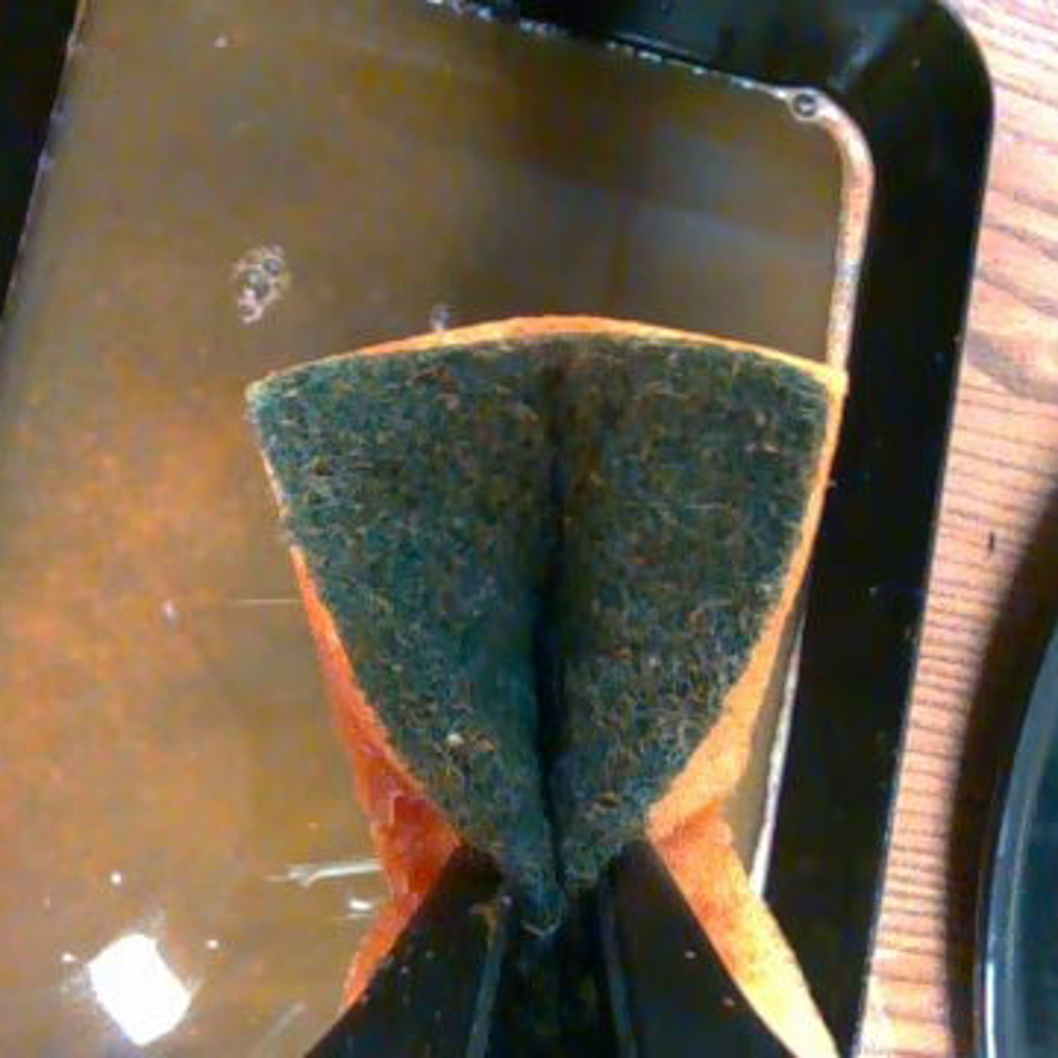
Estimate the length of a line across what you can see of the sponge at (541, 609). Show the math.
True size ≈ 5.6 cm
Edge pixels: (536, 933), (547, 319)
Size in the image = √((547 - 536)² + (933 - 319)²) = 614 px
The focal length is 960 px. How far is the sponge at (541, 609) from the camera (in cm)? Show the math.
Distance = focal length × true size / size in the image = 960 × 5.6 / 614 = 8.8 cm
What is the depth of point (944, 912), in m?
0.215
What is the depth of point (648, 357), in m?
0.091
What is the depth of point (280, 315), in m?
0.193
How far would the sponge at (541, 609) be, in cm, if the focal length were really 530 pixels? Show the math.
Distance = focal length × true size / size in the image = 530 × 5.6 / 614 = 4.8 cm
